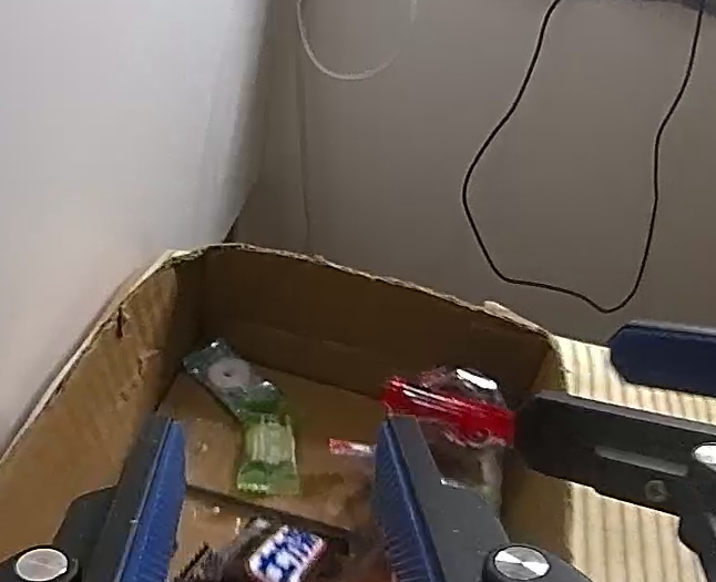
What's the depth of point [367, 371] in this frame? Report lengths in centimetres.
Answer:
approximately 30.8 cm
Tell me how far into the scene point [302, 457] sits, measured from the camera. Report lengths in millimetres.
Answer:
approximately 277 mm
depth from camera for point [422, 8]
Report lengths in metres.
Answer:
approximately 0.557 m
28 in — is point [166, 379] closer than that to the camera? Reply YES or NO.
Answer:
YES
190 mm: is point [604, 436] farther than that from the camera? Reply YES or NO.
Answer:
NO
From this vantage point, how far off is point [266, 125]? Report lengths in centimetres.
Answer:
approximately 64.8 cm
